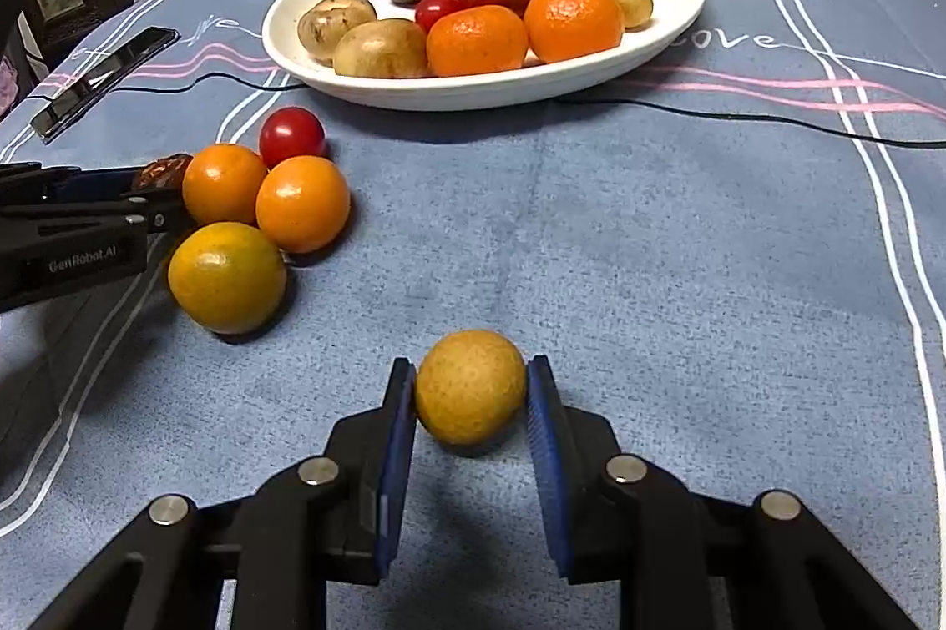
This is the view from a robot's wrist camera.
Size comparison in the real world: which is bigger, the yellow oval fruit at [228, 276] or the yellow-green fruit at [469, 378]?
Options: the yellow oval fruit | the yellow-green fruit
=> the yellow oval fruit
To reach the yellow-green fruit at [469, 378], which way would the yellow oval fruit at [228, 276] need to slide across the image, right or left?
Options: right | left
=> right
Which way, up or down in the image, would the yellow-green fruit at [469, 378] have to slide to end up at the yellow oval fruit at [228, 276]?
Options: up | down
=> up
